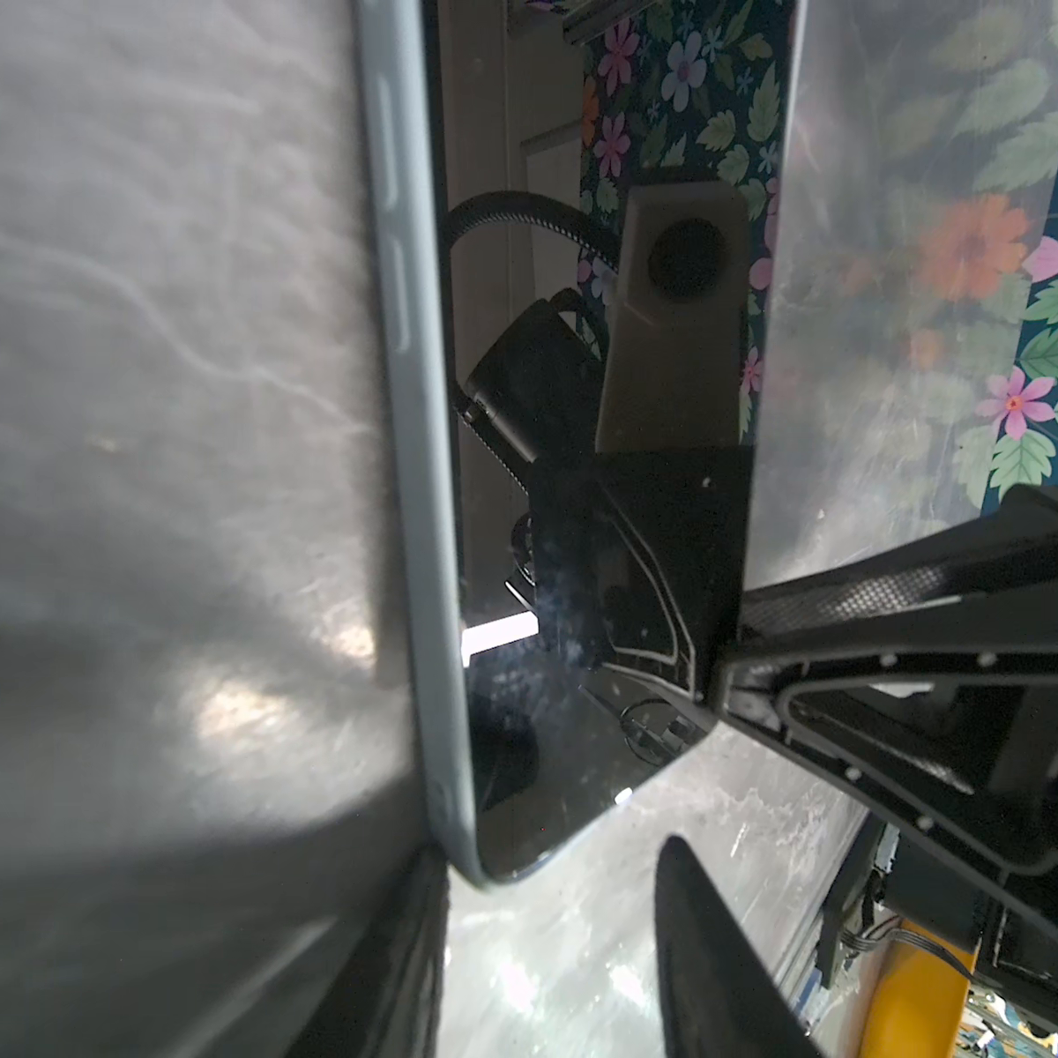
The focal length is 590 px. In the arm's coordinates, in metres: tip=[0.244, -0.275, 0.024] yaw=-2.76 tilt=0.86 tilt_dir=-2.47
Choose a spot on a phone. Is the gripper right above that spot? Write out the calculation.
Phone: pixel (575, 465)
Going straight down, the gripper lands at: (552, 877)
Error right in the picture ≈ 0.013 m
Error up in the picture ≈ 0.059 m
Picture right, in the arm's axes = (cos(yaw), sin(yaw)) = (cos(-2.76), sin(-2.76)) = (-0.928, -0.372)
Picture up, in the arm's axes = (-sin(yaw), cos(yaw)) = (0.372, -0.928)
Move = error right × picture right + error up × picture up = 0.013 × (-0.928, -0.372) + 0.059 × (0.372, -0.928) = (0.010, -0.060) m
Target = tip + move = (0.244, -0.275) + (0.010, -0.060) = (0.254, -0.335) m
Length of the move = √(0.010² + (-0.060)²) = 0.061 m
Lined up (within 0.02 m)? 0.061 ≥ 0.02, so no
